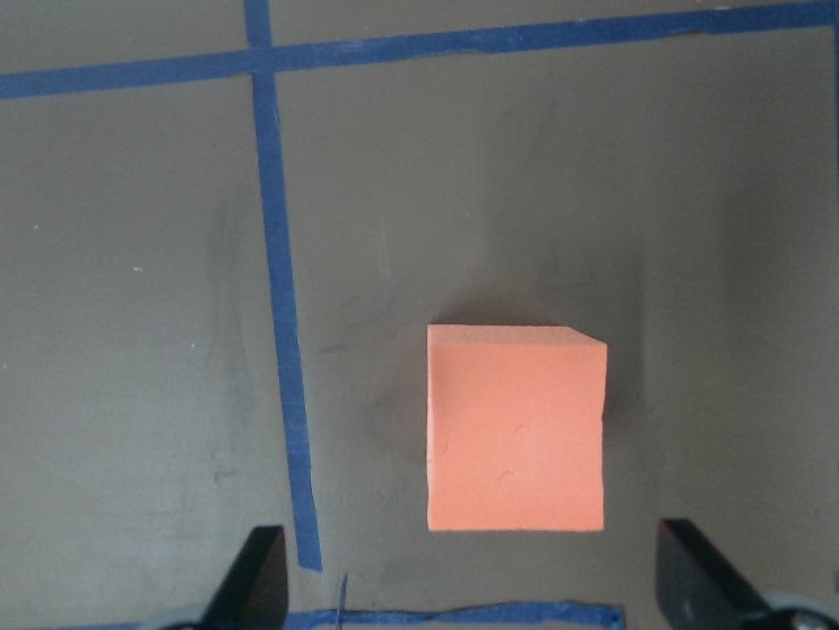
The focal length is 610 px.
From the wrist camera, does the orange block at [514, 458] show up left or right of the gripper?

right

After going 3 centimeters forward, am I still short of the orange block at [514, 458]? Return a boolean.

true

